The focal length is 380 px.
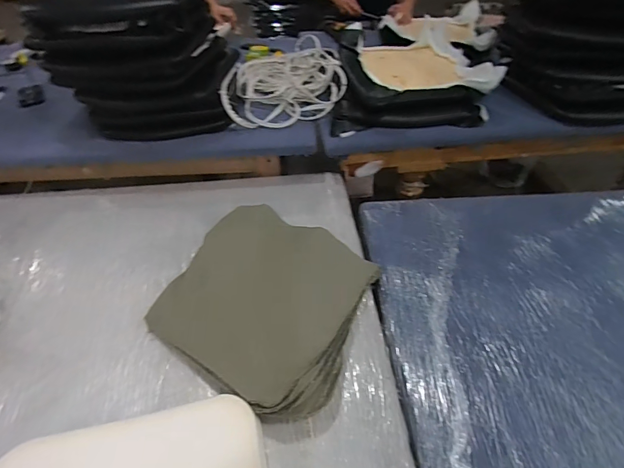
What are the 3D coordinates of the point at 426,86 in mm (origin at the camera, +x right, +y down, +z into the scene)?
(373, -481, 1244)

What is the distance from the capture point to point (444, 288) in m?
0.943

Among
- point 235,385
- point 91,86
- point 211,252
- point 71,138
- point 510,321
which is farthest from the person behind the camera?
point 71,138

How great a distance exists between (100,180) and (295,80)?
0.762m

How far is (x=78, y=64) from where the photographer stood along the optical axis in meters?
1.091

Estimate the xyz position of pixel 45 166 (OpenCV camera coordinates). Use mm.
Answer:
(-877, -221, 1254)

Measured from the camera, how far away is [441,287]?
37.17 inches

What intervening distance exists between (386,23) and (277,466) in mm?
1562

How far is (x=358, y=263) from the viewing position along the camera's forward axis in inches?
37.03

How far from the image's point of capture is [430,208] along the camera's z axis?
117.6 cm

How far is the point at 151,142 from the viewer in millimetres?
1248

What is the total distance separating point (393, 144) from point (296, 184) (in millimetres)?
340

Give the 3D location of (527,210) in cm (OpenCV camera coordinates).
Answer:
(70.8, -7.6, 125.8)

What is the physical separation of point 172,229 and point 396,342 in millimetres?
695

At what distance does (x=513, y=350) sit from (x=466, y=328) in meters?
0.102

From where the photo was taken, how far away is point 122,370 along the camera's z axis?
82.3 centimetres

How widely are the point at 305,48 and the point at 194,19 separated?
0.584 meters

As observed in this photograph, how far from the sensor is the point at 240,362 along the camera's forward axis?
30.21 inches

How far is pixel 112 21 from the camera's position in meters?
1.018

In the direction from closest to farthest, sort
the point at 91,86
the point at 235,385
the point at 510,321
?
1. the point at 235,385
2. the point at 510,321
3. the point at 91,86

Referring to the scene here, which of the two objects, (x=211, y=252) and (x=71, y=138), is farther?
(x=71, y=138)

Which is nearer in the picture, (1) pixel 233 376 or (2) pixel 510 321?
(1) pixel 233 376

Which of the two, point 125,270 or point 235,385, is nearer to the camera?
point 235,385
